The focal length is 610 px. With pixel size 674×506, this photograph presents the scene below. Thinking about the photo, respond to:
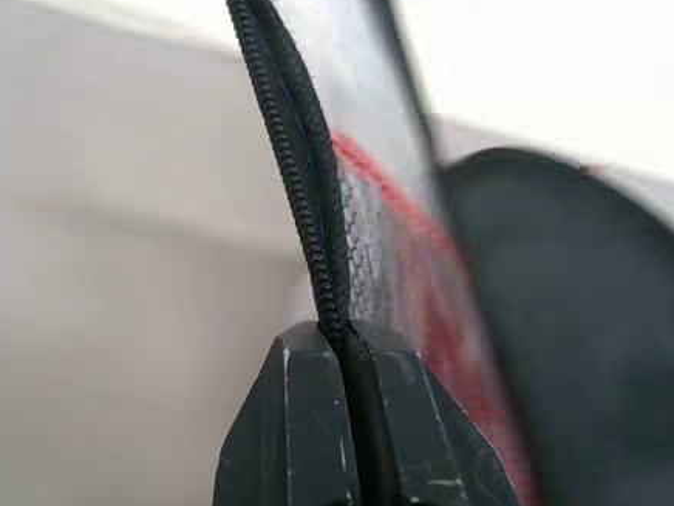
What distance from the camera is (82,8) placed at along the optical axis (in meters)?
0.460

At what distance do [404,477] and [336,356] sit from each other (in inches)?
0.79

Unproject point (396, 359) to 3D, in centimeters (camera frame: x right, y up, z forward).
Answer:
(0.7, -1.3, 7.7)

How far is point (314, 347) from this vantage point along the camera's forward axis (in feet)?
0.262

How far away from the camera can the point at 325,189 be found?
9.1 cm

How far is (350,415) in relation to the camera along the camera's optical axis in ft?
0.245

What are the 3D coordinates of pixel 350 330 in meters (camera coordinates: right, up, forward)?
(0.002, -0.011, 0.087)

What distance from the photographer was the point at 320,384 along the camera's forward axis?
0.237 feet

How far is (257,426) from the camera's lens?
0.223 ft

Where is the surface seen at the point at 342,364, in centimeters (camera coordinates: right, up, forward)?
(0.1, -1.5, 8.3)

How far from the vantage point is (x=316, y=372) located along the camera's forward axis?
2.91 inches

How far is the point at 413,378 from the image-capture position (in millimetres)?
75

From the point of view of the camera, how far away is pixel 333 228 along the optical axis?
0.298 feet
